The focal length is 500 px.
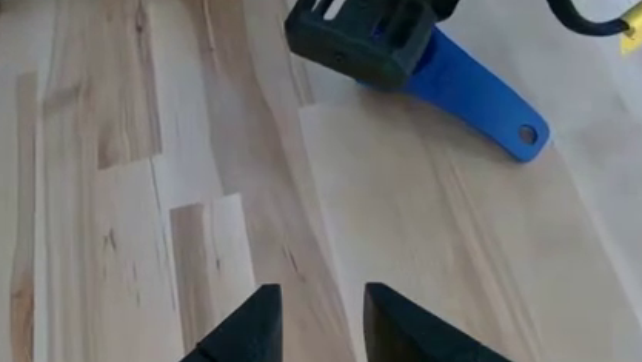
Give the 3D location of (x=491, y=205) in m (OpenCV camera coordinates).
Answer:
(0.091, 0.014, 0.279)

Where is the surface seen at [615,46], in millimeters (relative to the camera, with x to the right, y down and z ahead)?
(172, -78, 316)

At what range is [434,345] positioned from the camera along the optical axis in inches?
2.97

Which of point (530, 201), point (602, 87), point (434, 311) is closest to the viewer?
point (434, 311)

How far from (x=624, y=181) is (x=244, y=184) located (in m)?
0.21

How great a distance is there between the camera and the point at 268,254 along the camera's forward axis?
0.28 m

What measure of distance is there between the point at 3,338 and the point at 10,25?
24.9cm

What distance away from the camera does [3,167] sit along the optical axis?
32.0 centimetres

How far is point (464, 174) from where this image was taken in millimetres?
288

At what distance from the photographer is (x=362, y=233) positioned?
278 millimetres

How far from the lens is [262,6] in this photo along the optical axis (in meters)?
0.36

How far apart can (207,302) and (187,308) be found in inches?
0.46

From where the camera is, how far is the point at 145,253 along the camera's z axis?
283 millimetres

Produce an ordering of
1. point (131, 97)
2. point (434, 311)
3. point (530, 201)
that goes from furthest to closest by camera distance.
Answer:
point (131, 97), point (530, 201), point (434, 311)

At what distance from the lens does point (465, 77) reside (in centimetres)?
29.2

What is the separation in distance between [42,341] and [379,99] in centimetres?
24.4

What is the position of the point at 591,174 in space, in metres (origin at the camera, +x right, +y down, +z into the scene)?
(0.144, -0.003, 0.281)

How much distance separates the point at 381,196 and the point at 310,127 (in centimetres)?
6.3

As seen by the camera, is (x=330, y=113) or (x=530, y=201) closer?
(x=530, y=201)

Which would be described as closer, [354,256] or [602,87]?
[354,256]

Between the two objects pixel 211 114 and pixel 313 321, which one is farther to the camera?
pixel 211 114

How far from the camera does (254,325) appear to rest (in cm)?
8.0

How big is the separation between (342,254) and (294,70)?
5.10 inches
